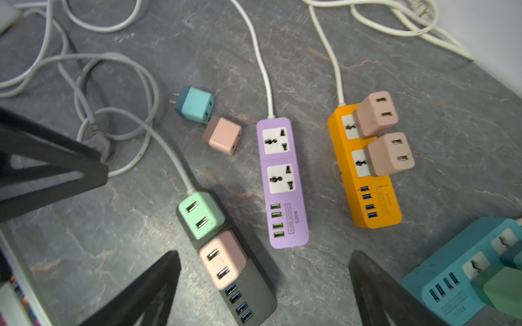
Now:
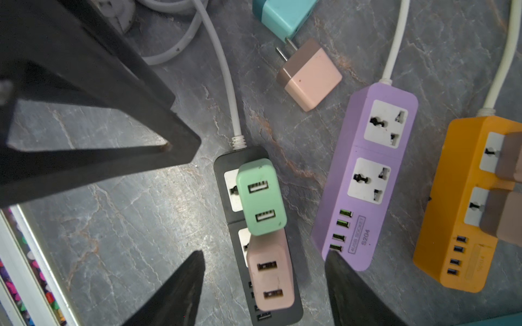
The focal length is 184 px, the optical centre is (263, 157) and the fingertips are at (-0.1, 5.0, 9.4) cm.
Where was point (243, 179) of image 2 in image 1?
[182, 206]
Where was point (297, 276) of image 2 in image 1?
[271, 277]
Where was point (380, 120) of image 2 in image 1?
[271, 139]
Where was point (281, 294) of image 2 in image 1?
[228, 270]
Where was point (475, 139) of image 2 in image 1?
[336, 124]
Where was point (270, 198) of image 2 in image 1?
[201, 209]
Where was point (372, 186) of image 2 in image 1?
[284, 181]
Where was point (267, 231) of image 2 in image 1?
[206, 231]
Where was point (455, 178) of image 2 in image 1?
[341, 151]
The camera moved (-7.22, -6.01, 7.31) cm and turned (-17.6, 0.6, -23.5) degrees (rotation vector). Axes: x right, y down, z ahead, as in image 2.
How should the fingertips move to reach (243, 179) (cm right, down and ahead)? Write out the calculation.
Match in image 1: (182, 206)
Lens distortion: small
With the camera's turn undone = (182, 206) rotated by (17.6, -0.6, 23.5) degrees = (179, 114)
Disparity in y = 114 − 179 = -65 px
Pixels from centre = 114 − 157 = -43 px
Depth = (focal length × move down − pixels from centre × move ahead) / disparity = (184 × (-6.01) − (-43) × 7.31) / (-65) = (-1105.84 − (-314.33)) / (-65) = -791.51 / (-65) = 12.2 cm
Right of the camera = (x − centre x) × depth / focal length = (243 − 263) × 12.2 / 184 = -1.3 cm
Down from the camera = (y − centre y) × depth / focal length = (179 − 157) × 12.2 / 184 = 1.5 cm
Offset = (right, down, depth) − fingertips = (-1.3, 1.5, 12.2) − (-0.1, 5.0, 9.4) = (-1.2, -3.5, 2.8) cm
Between the fingers? no
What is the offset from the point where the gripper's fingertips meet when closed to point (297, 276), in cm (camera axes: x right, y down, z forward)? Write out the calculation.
Match in image 1: (271, 277)
Lens distortion: small
With the camera's turn undone = (271, 277) rotated by (17.6, -0.6, 23.5) degrees = (236, 203)
Disparity in y = 203 − 276 = -73 px
Pixels from centre = 203 − 157 = 46 px
Depth = (focal length × move down − pixels from centre × move ahead) / disparity = (184 × (-6.01) − 46 × 7.31) / (-73) = (-1105.84 − 336.26) / (-73) = -1442.1 / (-73) = 19.8 cm
Right of the camera ≈ 3.7 cm
Down from the camera ≈ 12.1 cm
Offset = (right, down, depth) − fingertips = (3.7, 12.1, 19.8) − (-0.1, 5.0, 9.4) = (3.8, 7.1, 10.4) cm
Between the fingers? no
